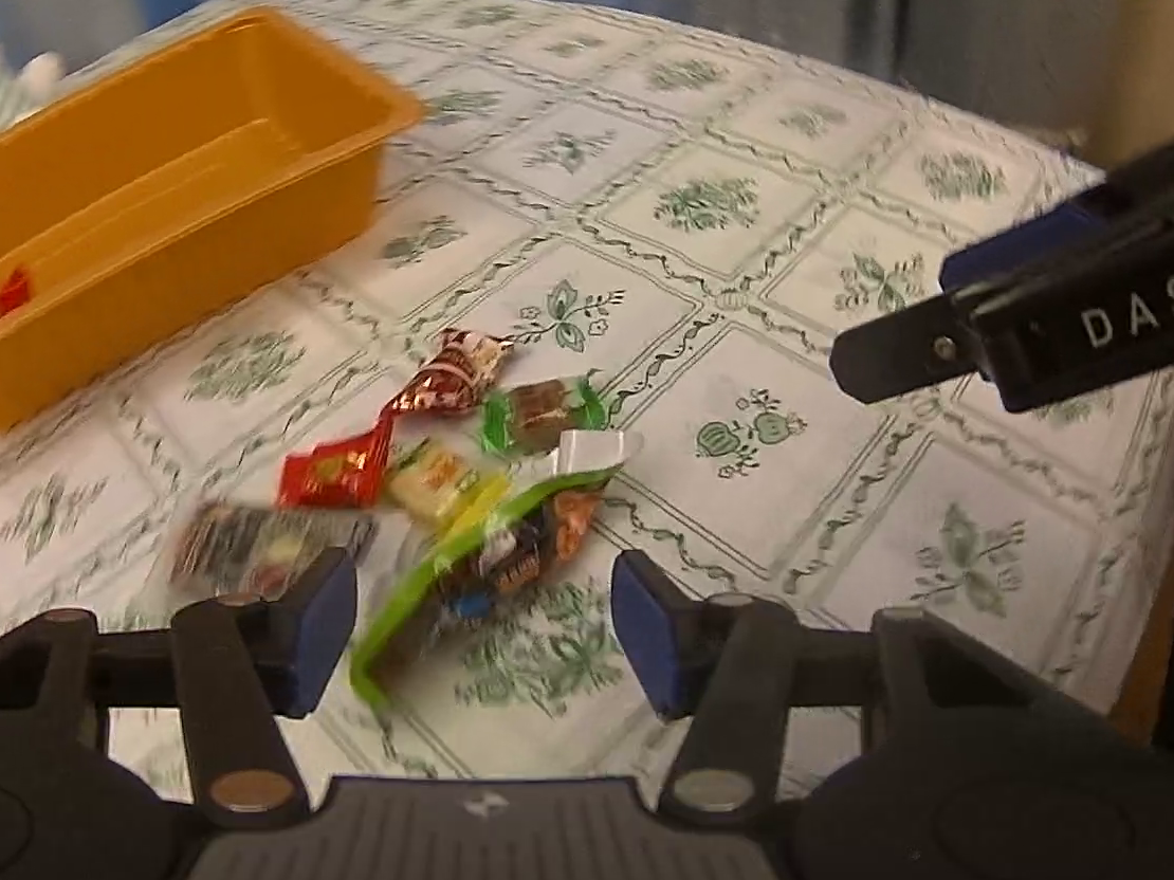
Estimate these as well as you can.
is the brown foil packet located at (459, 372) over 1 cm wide yes
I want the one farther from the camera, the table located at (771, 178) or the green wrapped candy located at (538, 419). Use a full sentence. Ranking the table located at (771, 178) and the green wrapped candy located at (538, 419) by depth, the farther comes out as the table.
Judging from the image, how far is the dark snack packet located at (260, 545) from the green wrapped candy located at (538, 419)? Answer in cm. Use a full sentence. The actual distance between the dark snack packet located at (260, 545) and the green wrapped candy located at (538, 419) is close to 9.7 cm.
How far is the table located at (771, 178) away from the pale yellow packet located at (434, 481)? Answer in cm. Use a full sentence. The table located at (771, 178) and the pale yellow packet located at (434, 481) are 22.3 cm apart.
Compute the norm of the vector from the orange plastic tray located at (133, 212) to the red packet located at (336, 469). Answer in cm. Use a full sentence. The 3D distance between the orange plastic tray located at (133, 212) and the red packet located at (336, 469) comes to 26.2 cm.
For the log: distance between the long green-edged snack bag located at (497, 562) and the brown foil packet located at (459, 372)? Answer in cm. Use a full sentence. The brown foil packet located at (459, 372) lies at a distance from the long green-edged snack bag located at (497, 562) of about 8.6 cm.
